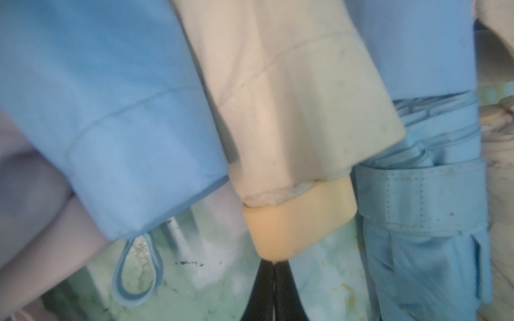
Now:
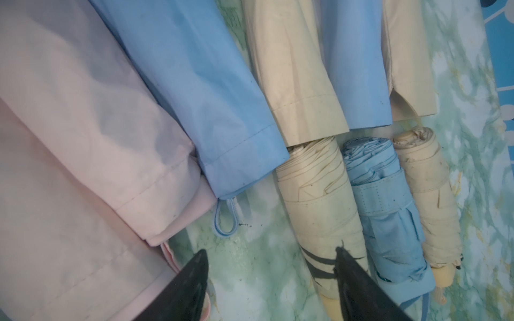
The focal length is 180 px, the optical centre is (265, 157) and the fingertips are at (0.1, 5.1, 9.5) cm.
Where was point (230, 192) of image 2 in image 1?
[128, 232]
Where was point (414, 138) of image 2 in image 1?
[506, 122]
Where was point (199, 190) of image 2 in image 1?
[61, 223]
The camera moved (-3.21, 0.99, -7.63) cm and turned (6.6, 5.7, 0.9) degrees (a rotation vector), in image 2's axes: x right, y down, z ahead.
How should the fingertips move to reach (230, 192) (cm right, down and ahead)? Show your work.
Match in image 1: (128, 232)
Lens distortion: small
Without the rotation = (128, 232) rotated by (-6.6, -5.7, -0.9) degrees = (89, 269)
Disparity in x = 89 - 230 = -141 px
Pixels from centre = 89 - 265 = -176 px
Depth = (focal length · move right - pixels from centre · move ahead) / disparity = (180 · (-3.21) - (-176) · (-7.63)) / (-141) = (-577.8 - 1342.88) / (-141) = -1920.68 / (-141) = 13.6 cm
Right of the camera ≈ -2.6 cm
Down from the camera ≈ 2.5 cm
Offset = (right, down, depth) - fingertips = (-2.6, 2.5, 13.6) - (0.1, 5.1, 9.5) = (-2.7, -2.6, 4.1) cm
Would closing now pinch that exact spot? no
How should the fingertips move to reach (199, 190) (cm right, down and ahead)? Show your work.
Match in image 1: (61, 223)
Lens distortion: small
Without the rotation = (61, 223) rotated by (-6.6, -5.7, -0.9) degrees = (2, 263)
Disparity in x = 2 - 199 = -197 px
Pixels from centre = 2 - 265 = -263 px
Depth = (focal length · move right - pixels from centre · move ahead) / disparity = (180 · (-3.21) - (-263) · (-7.63)) / (-197) = (-577.8 - 2006.69) / (-197) = -2584.49 / (-197) = 13.1 cm
Right of the camera ≈ -4.8 cm
Down from the camera ≈ 2.2 cm
Offset = (right, down, depth) - fingertips = (-4.8, 2.2, 13.1) - (0.1, 5.1, 9.5) = (-4.9, -2.9, 3.6) cm
Would closing now pinch that exact spot? no
